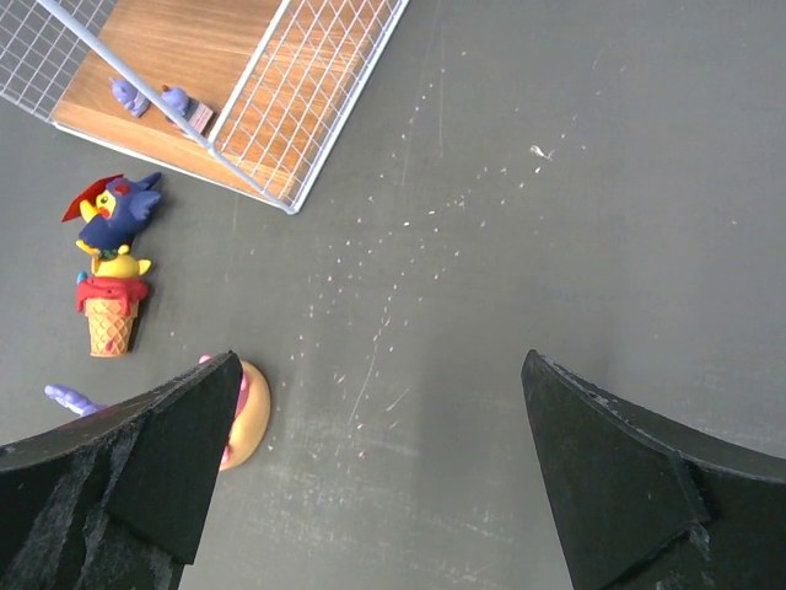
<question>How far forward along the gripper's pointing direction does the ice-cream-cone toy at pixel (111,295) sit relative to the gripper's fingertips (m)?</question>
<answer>0.121 m</answer>
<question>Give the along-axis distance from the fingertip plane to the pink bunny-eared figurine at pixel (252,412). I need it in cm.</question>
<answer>4.2 cm</answer>
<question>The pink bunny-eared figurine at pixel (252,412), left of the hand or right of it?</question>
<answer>left</answer>
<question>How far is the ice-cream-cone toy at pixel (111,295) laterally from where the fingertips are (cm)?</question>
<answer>left by 17.9 cm</answer>
